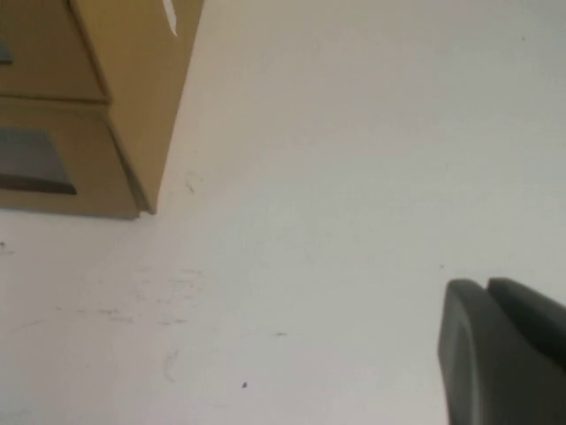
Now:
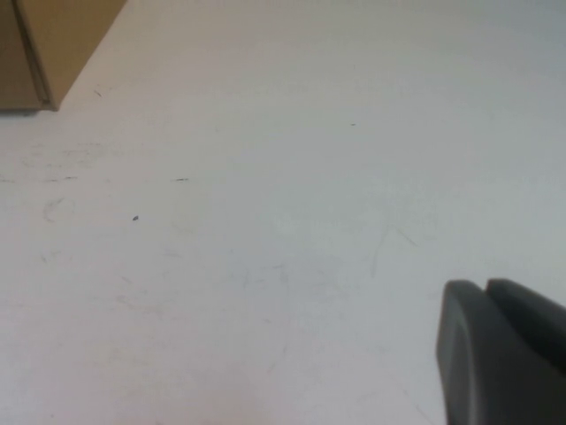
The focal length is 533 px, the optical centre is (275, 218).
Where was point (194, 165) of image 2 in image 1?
[290, 309]
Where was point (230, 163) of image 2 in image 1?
[323, 309]
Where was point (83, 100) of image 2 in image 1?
[177, 197]
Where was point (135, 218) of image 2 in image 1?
[245, 385]
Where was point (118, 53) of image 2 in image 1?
[202, 114]
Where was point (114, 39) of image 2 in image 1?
[195, 86]
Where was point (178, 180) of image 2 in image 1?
[277, 331]
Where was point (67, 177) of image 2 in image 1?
[177, 319]
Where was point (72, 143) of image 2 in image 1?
[175, 268]
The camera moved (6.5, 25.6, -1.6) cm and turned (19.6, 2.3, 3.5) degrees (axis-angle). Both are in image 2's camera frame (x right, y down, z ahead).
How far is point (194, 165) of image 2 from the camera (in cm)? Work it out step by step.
Match in image 1: (290, 309)
Lens distortion: small
With the camera's turn undone = (290, 309) rotated by (-19.6, -2.3, -3.5) degrees = (281, 516)
Parallax in y = 516 - 165 = 351 px
Pixels from centre = 516 - 218 = 298 px
Depth = (focal length * move down - pixels from centre * move ahead) / parallax = (533 * 25.6 - 298 * (-1.6)) / 351 = (13644.8 - (-476.8)) / 351 = 14121.6 / 351 = 40.2 cm
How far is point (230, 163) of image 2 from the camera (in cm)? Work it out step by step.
Match in image 1: (323, 309)
Lens distortion: small
With the camera's turn undone = (323, 309) rotated by (-19.6, -2.3, -3.5) degrees = (318, 513)
Parallax in y = 513 - 163 = 350 px
Pixels from centre = 513 - 218 = 295 px
Depth = (focal length * move down - pixels from centre * move ahead) / parallax = (533 * 25.6 - 295 * (-1.6)) / 350 = (13644.8 - (-472)) / 350 = 14116.8 / 350 = 40.3 cm
